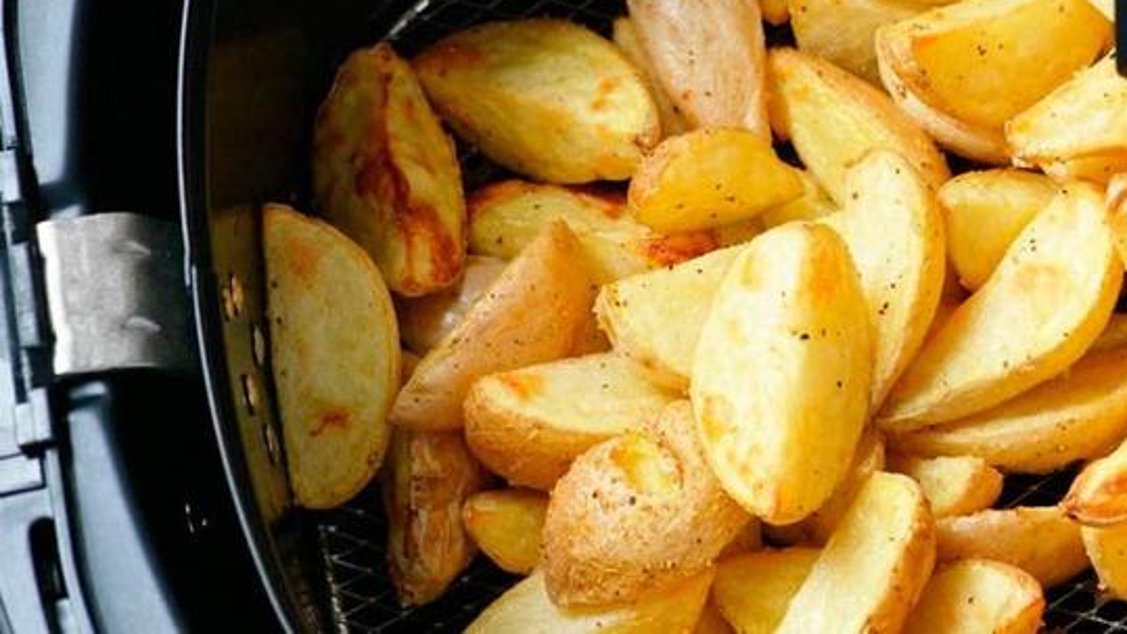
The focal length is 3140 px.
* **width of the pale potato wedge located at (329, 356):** 1 inch.
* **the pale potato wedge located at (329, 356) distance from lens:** 28 inches.
